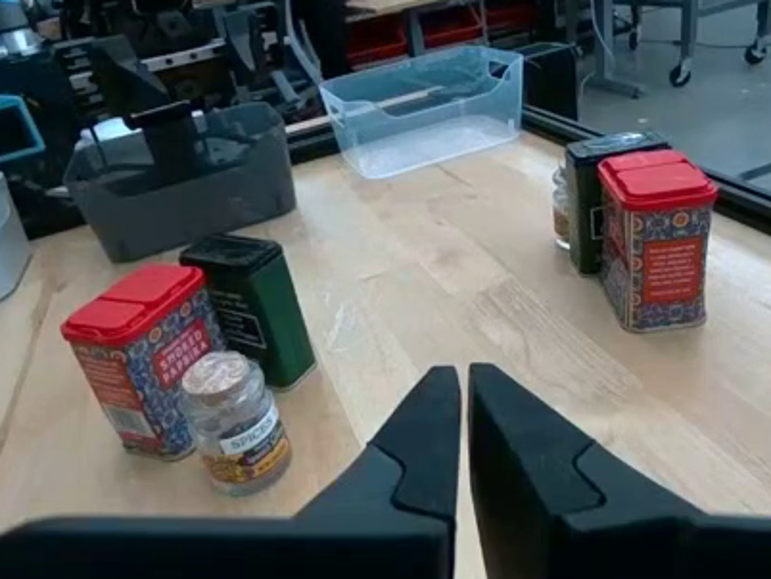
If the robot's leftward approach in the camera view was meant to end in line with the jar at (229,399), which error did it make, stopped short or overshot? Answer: Stopped short.
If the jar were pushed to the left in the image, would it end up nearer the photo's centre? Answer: No.
